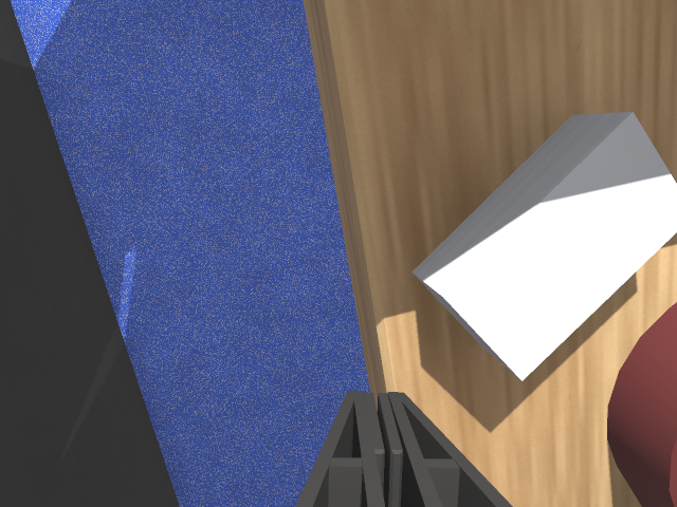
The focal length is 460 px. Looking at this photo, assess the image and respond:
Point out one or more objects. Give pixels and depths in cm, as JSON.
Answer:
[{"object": "block", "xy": [555, 239], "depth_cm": 10.9}]

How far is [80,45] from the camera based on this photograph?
70.0 cm

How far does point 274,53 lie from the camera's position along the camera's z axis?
2.493 ft

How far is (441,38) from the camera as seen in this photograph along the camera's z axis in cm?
11.1

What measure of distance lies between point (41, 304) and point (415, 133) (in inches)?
23.32

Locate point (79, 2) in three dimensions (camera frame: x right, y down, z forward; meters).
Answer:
(-0.384, -0.373, 0.686)

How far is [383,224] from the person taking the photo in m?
0.12

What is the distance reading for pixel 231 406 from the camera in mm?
900

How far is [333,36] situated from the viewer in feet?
0.35

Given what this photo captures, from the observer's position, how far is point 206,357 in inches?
34.06

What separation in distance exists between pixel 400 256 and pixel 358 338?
81.7 cm

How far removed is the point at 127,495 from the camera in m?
0.69

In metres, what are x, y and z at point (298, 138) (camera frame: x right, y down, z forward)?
(-0.069, -0.199, 0.802)

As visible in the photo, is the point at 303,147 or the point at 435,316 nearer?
the point at 435,316

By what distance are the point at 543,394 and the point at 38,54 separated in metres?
0.82

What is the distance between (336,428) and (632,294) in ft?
0.37

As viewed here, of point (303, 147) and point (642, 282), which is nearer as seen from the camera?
point (642, 282)
